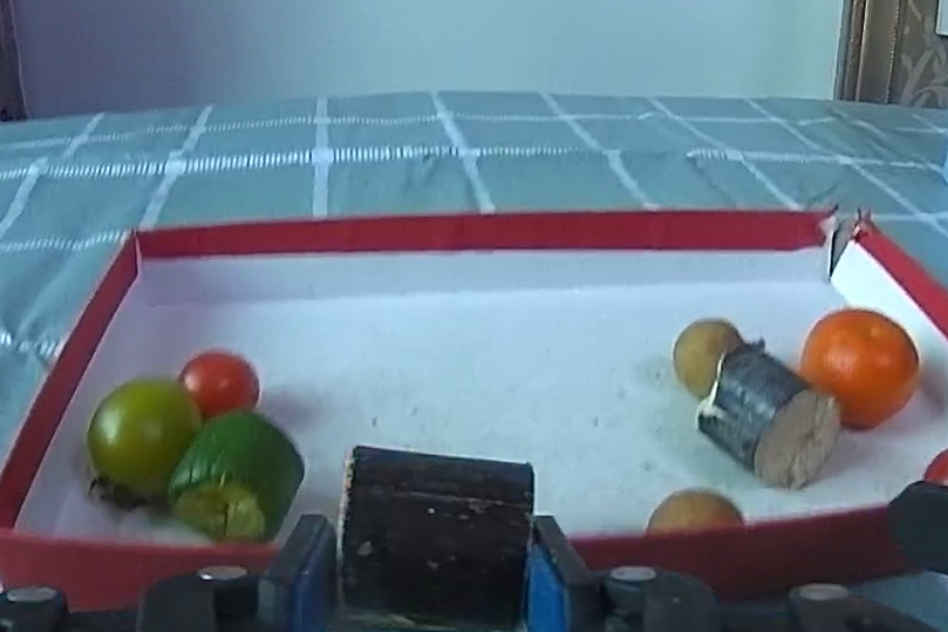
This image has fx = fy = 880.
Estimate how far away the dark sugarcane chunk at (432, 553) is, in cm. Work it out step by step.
Actual size ≈ 2.9 cm
Opposite edges: (425, 630), (442, 456)
Apparent size = √((442 - 425)² + (630 - 456)²) = 175 px
Depth = focal length · actual size / apparent size = 880 · 2.9 / 175 = 14.6 cm
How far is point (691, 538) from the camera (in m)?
0.195
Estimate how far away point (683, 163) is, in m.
0.534
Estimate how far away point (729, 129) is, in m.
0.622
